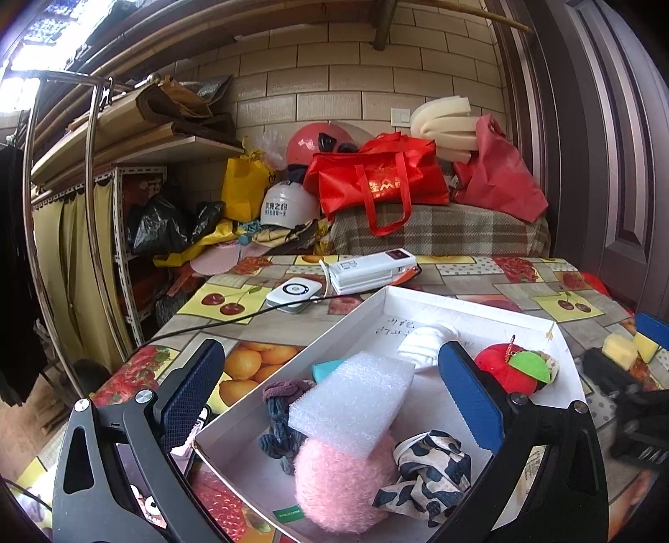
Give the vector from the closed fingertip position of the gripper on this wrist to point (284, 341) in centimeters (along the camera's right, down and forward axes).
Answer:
(-5.4, 4.6, 16.4)

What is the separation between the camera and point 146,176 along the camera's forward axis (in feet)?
2.540

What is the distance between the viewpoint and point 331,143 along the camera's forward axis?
2.447 ft

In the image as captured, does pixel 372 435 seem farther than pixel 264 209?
No

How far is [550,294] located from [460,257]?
0.235 metres

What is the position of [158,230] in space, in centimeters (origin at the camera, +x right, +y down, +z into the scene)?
(-58.3, -14.6, 72.5)

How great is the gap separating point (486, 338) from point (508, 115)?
1.081 m

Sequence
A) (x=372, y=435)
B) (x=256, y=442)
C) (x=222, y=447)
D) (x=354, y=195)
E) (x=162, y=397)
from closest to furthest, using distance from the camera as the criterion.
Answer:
(x=162, y=397), (x=372, y=435), (x=222, y=447), (x=256, y=442), (x=354, y=195)

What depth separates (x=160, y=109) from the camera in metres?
0.481

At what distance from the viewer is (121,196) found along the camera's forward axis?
25.62 inches

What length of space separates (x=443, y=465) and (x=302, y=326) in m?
0.259

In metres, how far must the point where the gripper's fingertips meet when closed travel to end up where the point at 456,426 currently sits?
0.139

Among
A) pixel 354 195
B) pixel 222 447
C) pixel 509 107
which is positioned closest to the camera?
pixel 222 447

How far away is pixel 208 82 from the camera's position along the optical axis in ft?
2.574

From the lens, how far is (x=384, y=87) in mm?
847

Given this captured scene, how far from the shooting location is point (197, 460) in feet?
0.434

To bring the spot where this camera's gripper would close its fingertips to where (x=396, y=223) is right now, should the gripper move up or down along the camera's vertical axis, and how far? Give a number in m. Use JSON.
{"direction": "up", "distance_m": 0.165}

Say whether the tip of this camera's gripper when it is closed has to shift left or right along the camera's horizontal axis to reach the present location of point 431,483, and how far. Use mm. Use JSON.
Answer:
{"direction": "right", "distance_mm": 47}

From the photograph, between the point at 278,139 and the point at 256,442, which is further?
the point at 278,139

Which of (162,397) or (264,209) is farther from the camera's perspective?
(264,209)

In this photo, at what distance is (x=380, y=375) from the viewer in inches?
6.28

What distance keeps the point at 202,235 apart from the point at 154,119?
0.429m

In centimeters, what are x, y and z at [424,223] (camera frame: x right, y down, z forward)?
(26.6, -14.1, 68.7)

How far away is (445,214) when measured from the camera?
2.203 feet

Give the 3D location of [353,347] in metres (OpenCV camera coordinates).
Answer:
(0.025, 0.082, 0.276)

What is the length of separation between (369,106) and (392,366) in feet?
3.414

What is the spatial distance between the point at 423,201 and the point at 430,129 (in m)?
0.251
